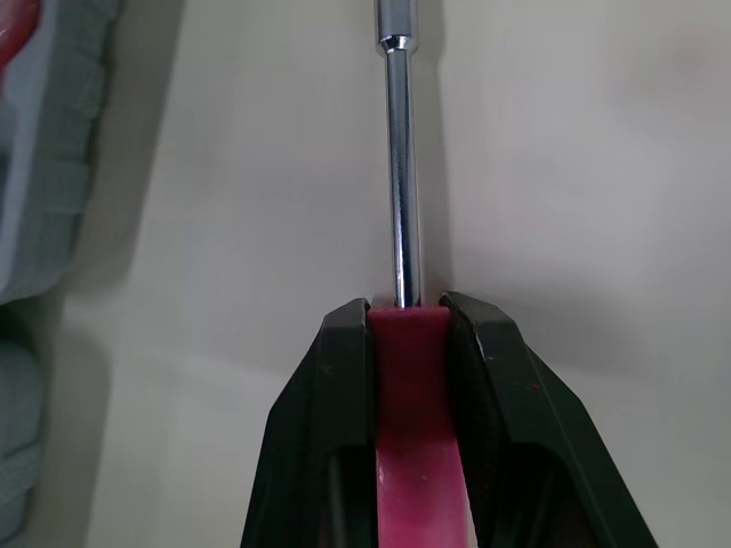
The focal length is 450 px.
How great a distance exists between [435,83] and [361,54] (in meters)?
0.018

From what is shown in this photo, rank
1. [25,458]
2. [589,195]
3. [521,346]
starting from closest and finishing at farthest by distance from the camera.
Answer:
[521,346]
[589,195]
[25,458]

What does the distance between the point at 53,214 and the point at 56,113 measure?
0.94 inches

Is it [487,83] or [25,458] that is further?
[25,458]

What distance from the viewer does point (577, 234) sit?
0.094m

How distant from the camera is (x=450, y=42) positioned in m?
0.097

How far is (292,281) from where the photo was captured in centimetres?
10.4

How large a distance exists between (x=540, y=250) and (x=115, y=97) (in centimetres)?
10.9

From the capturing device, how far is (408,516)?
0.085 metres

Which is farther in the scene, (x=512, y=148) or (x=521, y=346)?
(x=512, y=148)

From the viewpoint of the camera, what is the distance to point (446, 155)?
9.8 cm

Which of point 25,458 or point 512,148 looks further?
point 25,458

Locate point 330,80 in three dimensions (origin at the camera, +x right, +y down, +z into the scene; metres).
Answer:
(-0.007, -0.043, 0.100)

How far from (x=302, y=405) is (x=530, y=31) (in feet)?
0.289

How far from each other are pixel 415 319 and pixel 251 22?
0.079 meters

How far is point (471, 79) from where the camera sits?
96mm

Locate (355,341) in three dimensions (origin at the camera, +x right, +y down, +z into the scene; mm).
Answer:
(-1, 11, 73)

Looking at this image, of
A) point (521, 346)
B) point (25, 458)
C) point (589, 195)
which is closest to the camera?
point (521, 346)

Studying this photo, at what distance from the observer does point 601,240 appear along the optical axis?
93 mm

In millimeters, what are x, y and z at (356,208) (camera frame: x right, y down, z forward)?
(-1, -15, 101)

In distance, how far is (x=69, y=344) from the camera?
11.7 cm

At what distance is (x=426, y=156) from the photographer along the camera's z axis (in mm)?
99

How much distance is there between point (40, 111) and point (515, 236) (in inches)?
4.38
